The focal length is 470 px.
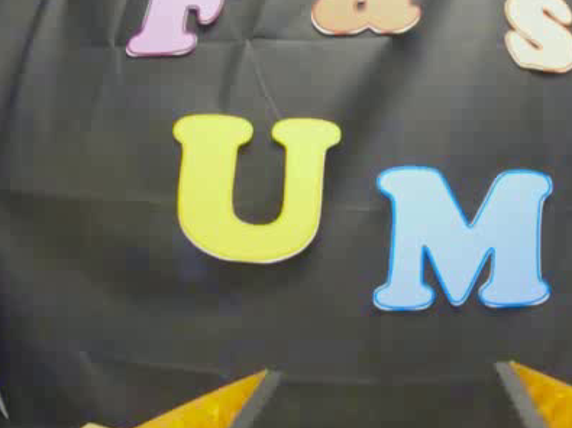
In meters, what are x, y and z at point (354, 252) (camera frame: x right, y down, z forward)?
(0.134, 0.088, 0.917)

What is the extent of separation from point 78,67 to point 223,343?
2.706 feet

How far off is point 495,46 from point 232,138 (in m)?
0.620

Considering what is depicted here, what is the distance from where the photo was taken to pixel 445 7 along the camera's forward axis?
2.956ft

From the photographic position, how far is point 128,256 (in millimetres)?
985

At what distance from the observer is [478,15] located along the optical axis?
88.0cm

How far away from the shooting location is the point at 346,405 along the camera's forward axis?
898 mm

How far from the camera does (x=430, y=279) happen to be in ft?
2.916

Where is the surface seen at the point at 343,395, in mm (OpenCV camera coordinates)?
(103, 435, 901)

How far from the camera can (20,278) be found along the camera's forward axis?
101.5 cm

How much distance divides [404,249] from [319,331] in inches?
10.21

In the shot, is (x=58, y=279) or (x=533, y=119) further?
(x=58, y=279)

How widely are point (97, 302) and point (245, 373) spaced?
37.4cm

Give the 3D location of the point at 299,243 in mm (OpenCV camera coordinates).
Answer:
(25, 68, 936)

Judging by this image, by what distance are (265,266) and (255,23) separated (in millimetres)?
617

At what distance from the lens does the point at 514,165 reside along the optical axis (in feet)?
2.824

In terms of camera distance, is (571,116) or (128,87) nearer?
(571,116)

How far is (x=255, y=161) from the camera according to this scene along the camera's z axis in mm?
969

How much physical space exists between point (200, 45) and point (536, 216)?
860 millimetres

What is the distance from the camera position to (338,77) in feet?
3.083
